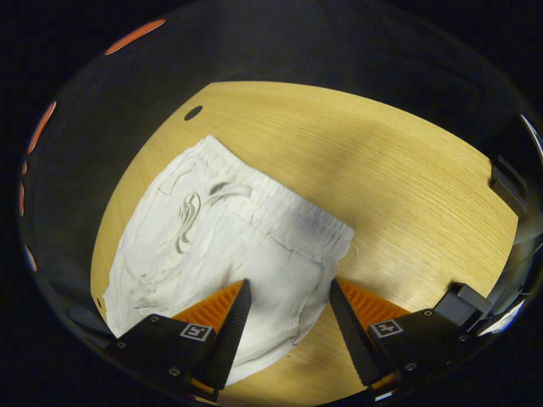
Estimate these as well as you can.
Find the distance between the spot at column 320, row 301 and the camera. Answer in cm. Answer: 13.0
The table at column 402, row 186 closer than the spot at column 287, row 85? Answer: Yes
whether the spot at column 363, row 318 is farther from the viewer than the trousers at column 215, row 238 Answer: No
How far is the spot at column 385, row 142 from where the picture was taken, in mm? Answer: 168
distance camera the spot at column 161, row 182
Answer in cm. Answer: 26.6
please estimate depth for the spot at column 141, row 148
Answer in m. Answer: 0.416
